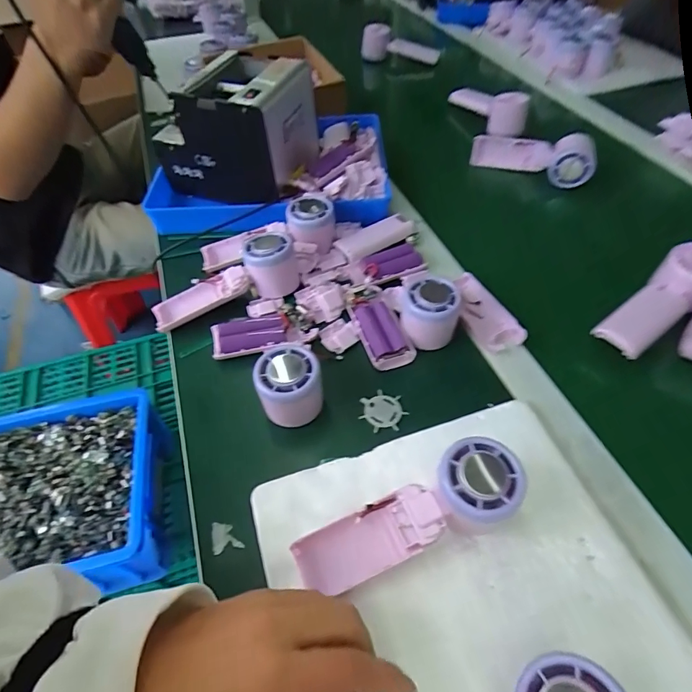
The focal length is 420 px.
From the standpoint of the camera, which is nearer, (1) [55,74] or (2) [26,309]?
(1) [55,74]

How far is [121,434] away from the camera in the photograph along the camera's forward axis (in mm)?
630

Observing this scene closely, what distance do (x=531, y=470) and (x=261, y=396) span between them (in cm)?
22.6

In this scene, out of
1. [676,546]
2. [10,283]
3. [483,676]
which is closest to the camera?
[483,676]

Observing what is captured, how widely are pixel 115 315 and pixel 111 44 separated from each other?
1016mm

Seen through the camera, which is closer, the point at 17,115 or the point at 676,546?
the point at 676,546

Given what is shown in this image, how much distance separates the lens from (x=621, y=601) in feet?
0.921

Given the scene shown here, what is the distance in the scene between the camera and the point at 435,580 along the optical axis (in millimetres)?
293

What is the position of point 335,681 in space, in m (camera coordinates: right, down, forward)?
(-0.006, 0.173, 0.218)

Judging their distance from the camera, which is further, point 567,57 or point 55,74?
point 567,57

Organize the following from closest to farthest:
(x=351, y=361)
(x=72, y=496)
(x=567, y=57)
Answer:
(x=351, y=361), (x=72, y=496), (x=567, y=57)

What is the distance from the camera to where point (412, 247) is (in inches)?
20.10

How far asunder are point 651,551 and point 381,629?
0.205 m

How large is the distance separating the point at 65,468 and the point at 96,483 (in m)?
0.057

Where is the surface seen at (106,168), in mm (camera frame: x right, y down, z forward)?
(-526, -390, 930)

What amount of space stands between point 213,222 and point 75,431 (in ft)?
1.263

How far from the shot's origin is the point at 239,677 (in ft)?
0.679

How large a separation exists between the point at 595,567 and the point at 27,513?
2.217ft

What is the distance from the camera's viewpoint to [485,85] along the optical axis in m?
1.041

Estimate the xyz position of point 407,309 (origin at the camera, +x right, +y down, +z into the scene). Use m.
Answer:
(0.060, -0.036, 0.410)

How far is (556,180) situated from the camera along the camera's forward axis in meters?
0.592

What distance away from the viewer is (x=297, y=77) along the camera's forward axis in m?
0.482

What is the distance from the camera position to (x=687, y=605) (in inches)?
11.38
